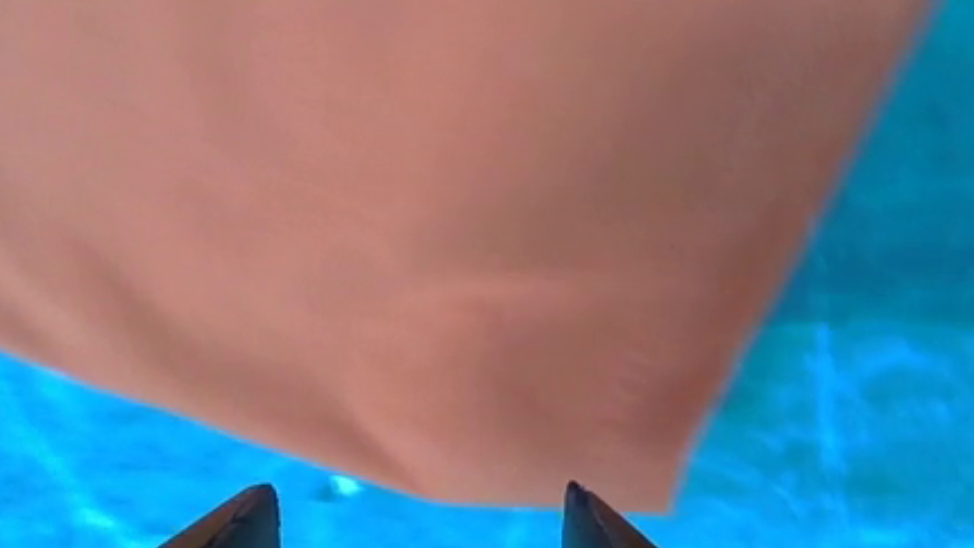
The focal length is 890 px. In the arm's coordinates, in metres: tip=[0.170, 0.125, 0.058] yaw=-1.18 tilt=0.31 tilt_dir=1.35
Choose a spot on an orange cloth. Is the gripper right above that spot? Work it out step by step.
Orange cloth: at (417, 175)
Going straight down, the gripper lands at: (487, 332)
Offset right in the image ≈ -0.014 m
Offset up in the image ≈ 0.034 m
Image right, in the arm's axes = (cos(yaw), sin(yaw)) = (cos(-1.18), sin(-1.18)) = (0.381, -0.925)
Image up, in the arm's axes = (-sin(yaw), cos(yaw)) = (0.925, 0.381)
Move = offset right × image right + offset up × image up = -0.014 × (0.381, -0.925) + 0.034 × (0.925, 0.381) = (0.026, 0.026) m
Target = tip + move = (0.170, 0.125) + (0.026, 0.026) = (0.196, 0.151) m
Length of the move = √(0.026² + 0.026²) = 0.037 m
Lined up (within 0.02 m)? 0.037 ≥ 0.02, so no
